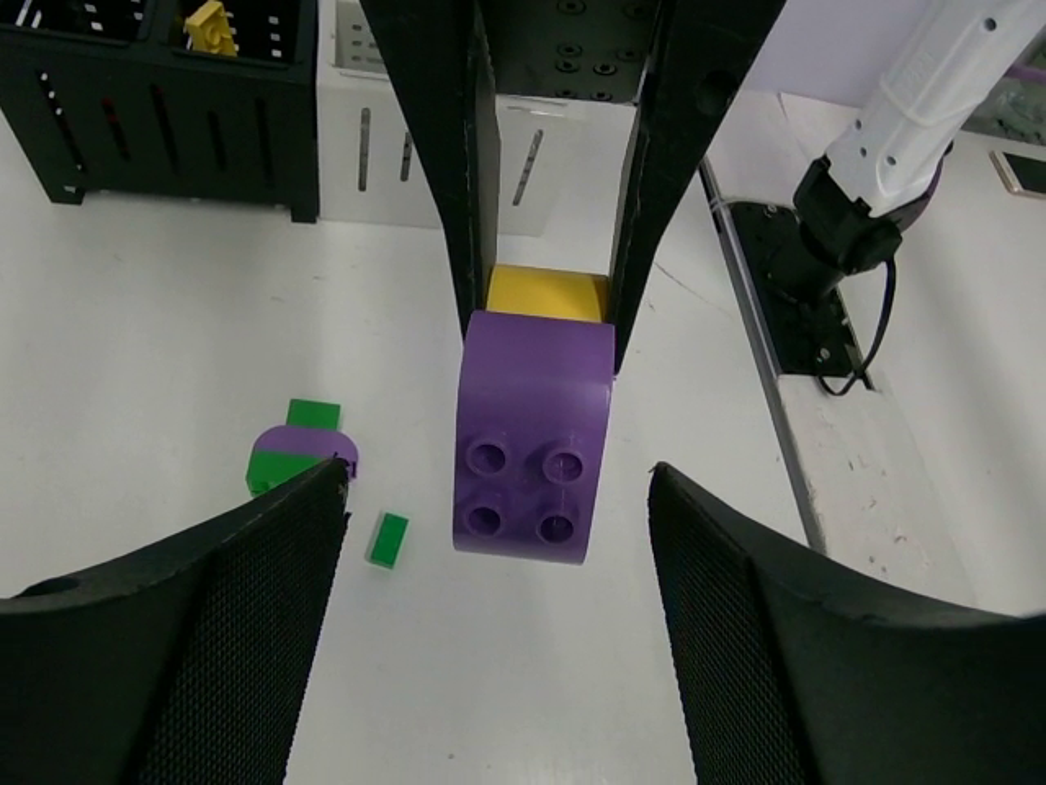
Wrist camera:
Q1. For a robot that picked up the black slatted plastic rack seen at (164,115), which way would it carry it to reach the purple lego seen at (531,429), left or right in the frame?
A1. right

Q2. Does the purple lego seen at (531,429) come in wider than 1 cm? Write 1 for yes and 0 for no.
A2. 1

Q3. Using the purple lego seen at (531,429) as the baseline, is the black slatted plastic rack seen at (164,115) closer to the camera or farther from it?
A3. farther

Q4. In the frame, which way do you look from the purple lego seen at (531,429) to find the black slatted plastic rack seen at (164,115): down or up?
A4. up

